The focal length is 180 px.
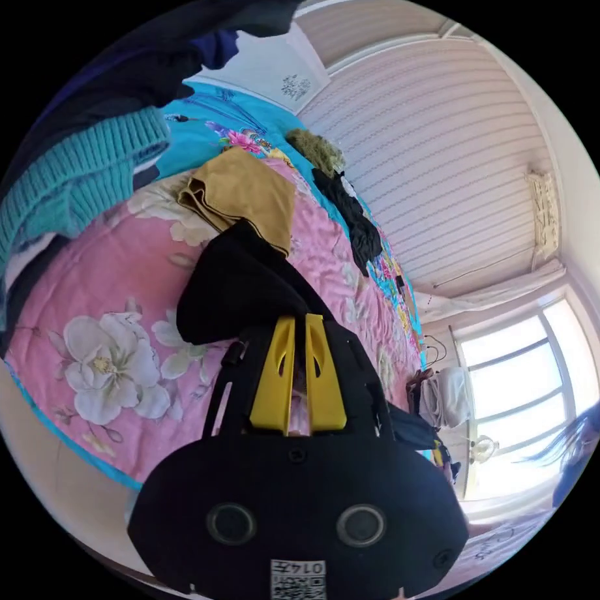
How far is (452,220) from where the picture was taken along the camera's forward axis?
158.6 cm

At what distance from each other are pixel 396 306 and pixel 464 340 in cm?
184.5

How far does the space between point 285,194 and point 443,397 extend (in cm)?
117.0

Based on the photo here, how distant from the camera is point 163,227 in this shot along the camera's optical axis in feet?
0.75

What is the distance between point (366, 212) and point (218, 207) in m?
1.70

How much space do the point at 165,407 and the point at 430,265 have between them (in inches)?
108.92

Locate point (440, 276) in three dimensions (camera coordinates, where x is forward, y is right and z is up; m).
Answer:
(2.106, 1.950, 0.351)

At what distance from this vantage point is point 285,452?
0.144 ft

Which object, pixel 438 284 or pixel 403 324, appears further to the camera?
pixel 438 284

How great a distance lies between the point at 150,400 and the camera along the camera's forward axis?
0.502ft

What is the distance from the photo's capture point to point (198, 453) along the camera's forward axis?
41 millimetres

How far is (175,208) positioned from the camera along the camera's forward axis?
25.8 cm

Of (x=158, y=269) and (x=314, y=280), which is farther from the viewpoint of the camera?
(x=314, y=280)

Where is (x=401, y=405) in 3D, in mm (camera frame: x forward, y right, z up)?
(722, 496, -508)

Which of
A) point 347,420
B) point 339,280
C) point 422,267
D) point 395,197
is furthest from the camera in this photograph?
point 422,267

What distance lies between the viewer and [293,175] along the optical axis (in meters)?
0.67

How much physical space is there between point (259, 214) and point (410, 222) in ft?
6.95

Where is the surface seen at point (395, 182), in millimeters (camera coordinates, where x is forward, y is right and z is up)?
(1592, 1011, 1281)

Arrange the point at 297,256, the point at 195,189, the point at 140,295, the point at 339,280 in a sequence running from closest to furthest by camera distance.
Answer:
the point at 140,295 → the point at 195,189 → the point at 297,256 → the point at 339,280

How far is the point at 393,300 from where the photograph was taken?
118.6cm

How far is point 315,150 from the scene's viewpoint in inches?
38.97

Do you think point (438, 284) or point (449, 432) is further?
point (438, 284)

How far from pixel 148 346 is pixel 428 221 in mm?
2488
